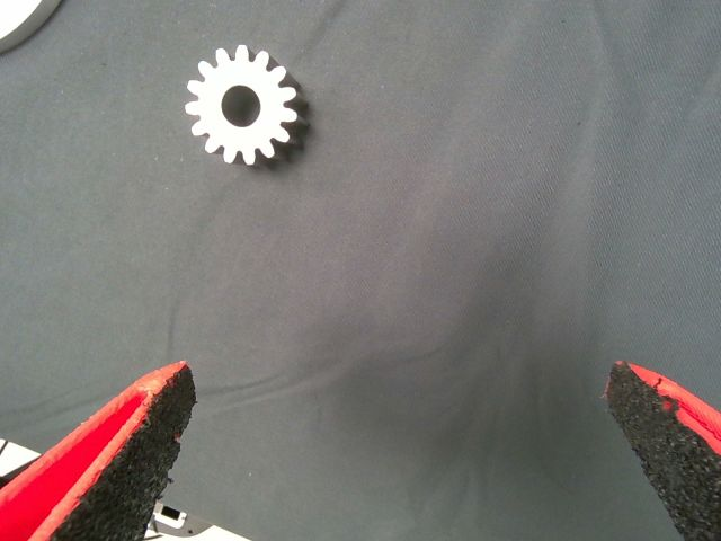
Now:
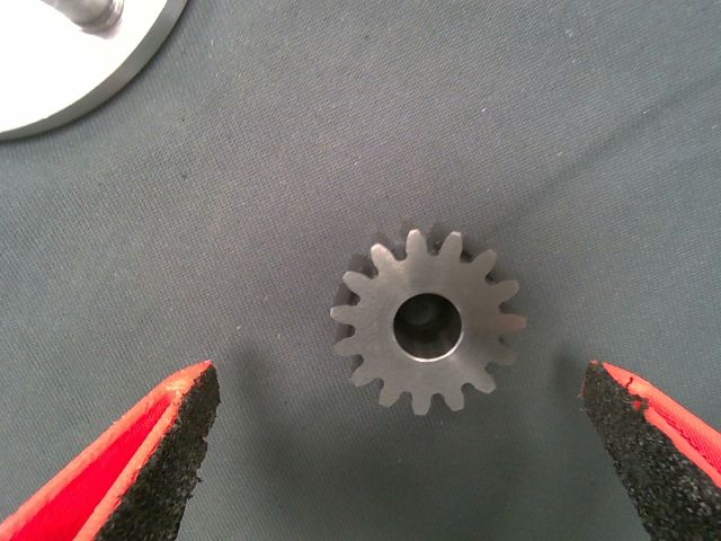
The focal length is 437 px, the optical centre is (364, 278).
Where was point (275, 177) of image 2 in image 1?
[157, 55]
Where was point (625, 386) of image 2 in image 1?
on the gripper
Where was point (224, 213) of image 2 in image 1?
[132, 84]
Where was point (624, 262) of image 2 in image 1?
[383, 65]
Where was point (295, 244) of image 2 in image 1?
[178, 95]
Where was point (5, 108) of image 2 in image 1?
out of view
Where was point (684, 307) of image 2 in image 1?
[430, 88]
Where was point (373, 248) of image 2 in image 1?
[200, 63]
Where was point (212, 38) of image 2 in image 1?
out of view
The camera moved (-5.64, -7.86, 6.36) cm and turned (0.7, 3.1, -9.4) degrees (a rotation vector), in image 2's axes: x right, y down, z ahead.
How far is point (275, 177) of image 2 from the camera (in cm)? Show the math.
Match in image 1: (157, 55)
Lens distortion: small
Corrected for the turn = (157, 55) rotated by (-0.7, -3.1, 9.4) degrees = (169, 23)
Shift in y = 23 − 177 = -154 px
Pixels from centre = 23 − 278 = -255 px
Depth = (focal length × move down − pixels from centre × move ahead) / shift = (437 × (-7.86) − (-255) × 6.36) / (-154) = (-3434.82 − (-1621.8)) / (-154) = -1813.02 / (-154) = 11.8 cm
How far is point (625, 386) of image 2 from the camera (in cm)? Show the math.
Match in image 1: it moves with the camera, so can't triangulate
Depth by eye ≈ 8.6 cm
